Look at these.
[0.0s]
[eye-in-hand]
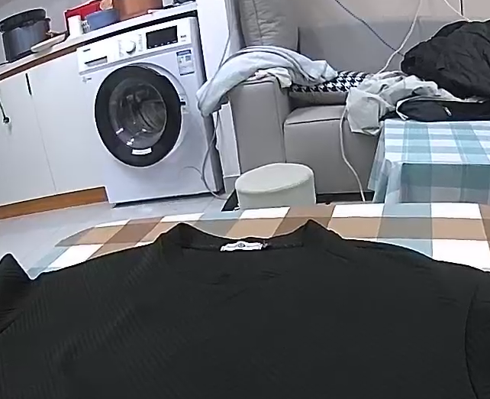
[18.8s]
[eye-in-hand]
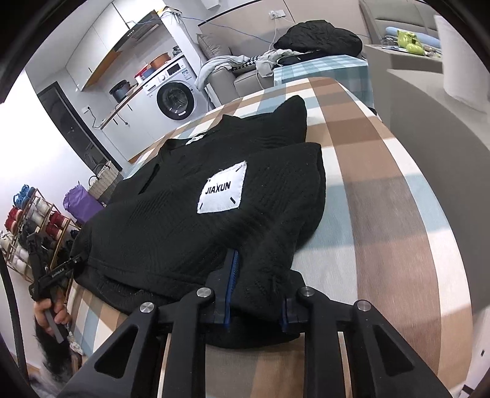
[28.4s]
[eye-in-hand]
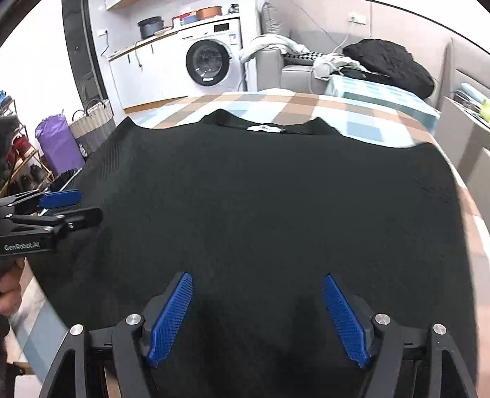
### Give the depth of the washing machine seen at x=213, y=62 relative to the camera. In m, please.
About 2.01 m from the camera.

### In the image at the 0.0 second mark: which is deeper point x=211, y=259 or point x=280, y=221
Point x=280, y=221, it's more distant.

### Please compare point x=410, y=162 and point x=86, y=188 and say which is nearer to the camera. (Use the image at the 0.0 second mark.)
Point x=410, y=162, it seems.

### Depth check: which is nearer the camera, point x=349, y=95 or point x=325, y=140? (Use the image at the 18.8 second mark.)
Pretty sure it's point x=325, y=140.

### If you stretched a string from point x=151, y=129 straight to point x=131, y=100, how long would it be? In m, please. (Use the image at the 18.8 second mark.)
The distance is about 0.61 m.

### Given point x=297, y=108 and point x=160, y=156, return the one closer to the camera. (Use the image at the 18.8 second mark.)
Point x=297, y=108.

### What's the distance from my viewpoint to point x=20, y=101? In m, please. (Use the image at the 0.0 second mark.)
I'd estimate 2.78 m.

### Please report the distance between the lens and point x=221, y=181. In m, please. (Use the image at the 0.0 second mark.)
Roughly 2.60 m from the viewpoint.

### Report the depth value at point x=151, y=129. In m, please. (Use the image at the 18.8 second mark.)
Close to 2.38 m.

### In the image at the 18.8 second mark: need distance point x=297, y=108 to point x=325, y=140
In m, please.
Around 0.08 m.

